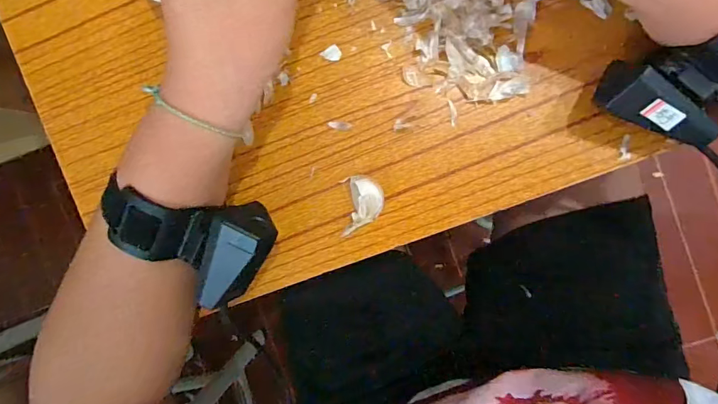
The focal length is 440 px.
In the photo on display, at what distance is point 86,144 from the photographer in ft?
1.06

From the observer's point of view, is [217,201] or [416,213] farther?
[416,213]

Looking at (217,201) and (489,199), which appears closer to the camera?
(217,201)

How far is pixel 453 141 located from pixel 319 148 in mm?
93

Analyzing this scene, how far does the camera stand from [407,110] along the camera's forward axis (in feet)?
0.99

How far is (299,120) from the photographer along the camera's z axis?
1.015 feet

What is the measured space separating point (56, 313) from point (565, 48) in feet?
1.23

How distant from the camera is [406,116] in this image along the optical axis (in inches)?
11.89

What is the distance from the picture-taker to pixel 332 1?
0.30 meters

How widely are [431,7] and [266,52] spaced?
12.7cm

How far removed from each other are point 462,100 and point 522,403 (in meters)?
0.21

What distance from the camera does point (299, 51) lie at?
1.002 feet

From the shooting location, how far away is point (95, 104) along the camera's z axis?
32.2 cm

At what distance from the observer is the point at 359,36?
301 mm

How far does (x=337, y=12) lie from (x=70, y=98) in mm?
205

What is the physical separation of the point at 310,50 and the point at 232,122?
0.324 feet

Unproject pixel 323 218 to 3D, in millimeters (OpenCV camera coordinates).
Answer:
(-26, 12, 313)

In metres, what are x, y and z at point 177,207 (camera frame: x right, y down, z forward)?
(-0.103, 0.003, 0.248)

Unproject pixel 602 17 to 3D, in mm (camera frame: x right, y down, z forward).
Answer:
(159, -121, 286)

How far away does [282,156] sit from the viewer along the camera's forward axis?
1.020 ft

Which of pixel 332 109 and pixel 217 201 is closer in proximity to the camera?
pixel 217 201
